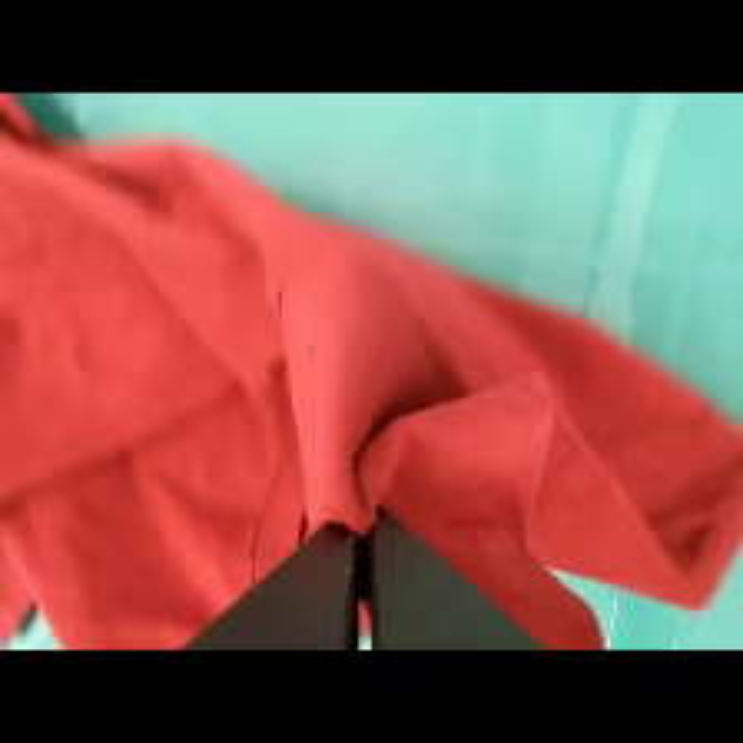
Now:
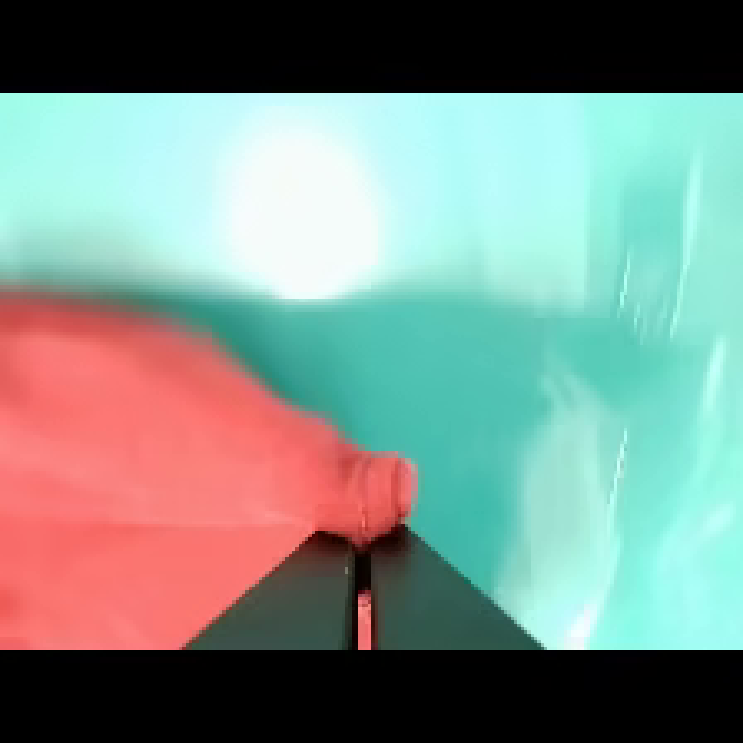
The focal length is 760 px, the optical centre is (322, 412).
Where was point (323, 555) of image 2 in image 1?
on the gripper
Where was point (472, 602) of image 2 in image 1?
on the gripper
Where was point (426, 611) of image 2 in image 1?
on the gripper
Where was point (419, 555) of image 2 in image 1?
on the gripper
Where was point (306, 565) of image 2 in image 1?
on the gripper
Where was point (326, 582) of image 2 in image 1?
on the gripper
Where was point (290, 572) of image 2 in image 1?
on the gripper
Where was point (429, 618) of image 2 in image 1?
on the gripper
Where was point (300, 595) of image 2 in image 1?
on the gripper
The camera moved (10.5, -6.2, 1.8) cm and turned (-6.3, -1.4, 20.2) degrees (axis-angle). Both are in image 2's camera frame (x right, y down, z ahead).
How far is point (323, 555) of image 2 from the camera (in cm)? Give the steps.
Same point in image 1: it moves with the camera, so can't triangulate
Depth ≈ 13.6 cm
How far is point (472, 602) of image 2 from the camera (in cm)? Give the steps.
Same point in image 1: it moves with the camera, so can't triangulate
Depth ≈ 11.7 cm
